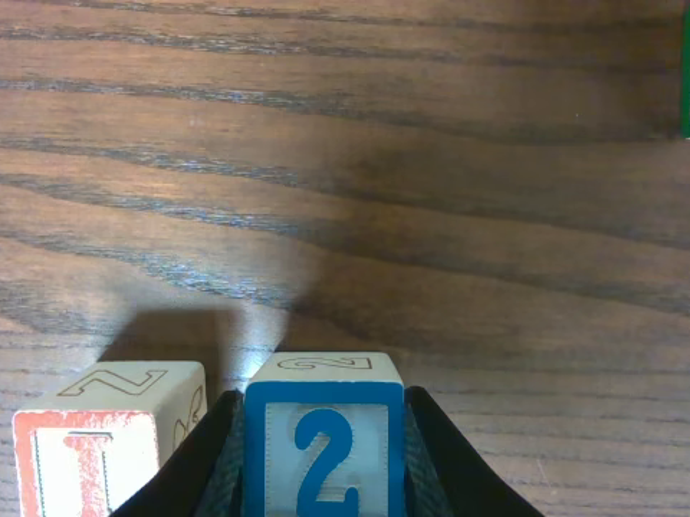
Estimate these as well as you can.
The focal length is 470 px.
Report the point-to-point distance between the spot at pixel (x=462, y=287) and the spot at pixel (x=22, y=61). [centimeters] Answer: The distance is about 12.2cm.
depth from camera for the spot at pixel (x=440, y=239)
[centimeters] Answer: Around 11.2cm.
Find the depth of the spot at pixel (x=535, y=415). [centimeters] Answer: 11.6cm, roughly.
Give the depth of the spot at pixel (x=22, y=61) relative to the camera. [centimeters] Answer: I'd estimate 11.0cm.
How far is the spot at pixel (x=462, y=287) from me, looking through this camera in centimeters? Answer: Estimated at 11.3cm.
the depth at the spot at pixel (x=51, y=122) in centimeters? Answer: Close to 11.1cm.
